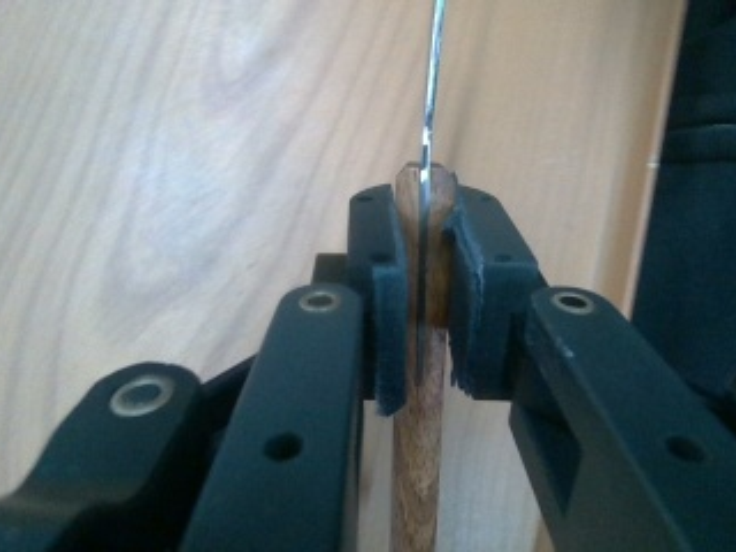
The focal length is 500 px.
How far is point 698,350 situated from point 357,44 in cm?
15.4

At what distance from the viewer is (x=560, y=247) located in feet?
0.549

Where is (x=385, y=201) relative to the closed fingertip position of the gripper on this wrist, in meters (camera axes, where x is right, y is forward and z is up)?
(-0.005, 0.000, 0.012)

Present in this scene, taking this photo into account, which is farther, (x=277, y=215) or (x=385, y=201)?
(x=277, y=215)

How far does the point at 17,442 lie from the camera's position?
13.8cm

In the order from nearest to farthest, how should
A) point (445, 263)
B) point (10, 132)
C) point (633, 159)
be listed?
point (445, 263) < point (10, 132) < point (633, 159)

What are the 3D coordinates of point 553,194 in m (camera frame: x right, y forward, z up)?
(0.064, 0.170, 0.028)

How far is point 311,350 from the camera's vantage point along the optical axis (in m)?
0.071

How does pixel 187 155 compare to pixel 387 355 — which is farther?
pixel 187 155

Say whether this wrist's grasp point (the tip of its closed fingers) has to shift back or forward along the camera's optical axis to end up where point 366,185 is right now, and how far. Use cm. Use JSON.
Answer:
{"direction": "forward", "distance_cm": 5.4}

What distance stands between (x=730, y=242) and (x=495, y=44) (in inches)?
4.11

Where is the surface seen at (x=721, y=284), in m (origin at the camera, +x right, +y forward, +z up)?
(0.118, 0.162, -0.003)

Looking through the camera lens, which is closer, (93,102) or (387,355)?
(387,355)

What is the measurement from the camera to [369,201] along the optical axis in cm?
10.9

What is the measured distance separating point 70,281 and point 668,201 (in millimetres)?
197

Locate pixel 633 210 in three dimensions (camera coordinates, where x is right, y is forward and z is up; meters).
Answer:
(0.091, 0.167, 0.022)

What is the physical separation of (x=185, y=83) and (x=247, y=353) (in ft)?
0.282

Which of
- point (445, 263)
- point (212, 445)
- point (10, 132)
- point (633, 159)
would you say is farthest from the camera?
point (633, 159)

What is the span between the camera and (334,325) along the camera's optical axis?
76 mm

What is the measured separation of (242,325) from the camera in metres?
0.150

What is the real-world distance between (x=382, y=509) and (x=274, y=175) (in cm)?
10.5

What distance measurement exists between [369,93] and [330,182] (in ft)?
0.111

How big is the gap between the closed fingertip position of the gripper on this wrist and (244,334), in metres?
0.065

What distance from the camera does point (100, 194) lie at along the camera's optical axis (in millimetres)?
150

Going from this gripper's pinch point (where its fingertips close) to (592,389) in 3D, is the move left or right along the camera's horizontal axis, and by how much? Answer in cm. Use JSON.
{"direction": "right", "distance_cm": 2.0}

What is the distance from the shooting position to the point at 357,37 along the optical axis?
0.549 ft

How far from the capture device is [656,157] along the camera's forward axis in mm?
165
